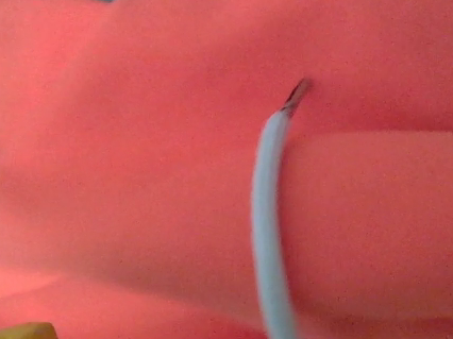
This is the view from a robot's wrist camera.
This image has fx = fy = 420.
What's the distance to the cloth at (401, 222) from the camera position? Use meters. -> Around 0.075 metres
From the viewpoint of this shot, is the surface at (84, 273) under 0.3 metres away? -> Yes
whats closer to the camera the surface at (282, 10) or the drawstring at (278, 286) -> The drawstring at (278, 286)
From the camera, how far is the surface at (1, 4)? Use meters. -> Around 0.213 metres
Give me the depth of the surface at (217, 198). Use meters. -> Around 0.099 metres
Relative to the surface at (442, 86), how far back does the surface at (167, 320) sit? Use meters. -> Around 0.043 metres
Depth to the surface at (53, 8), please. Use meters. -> Around 0.192 metres
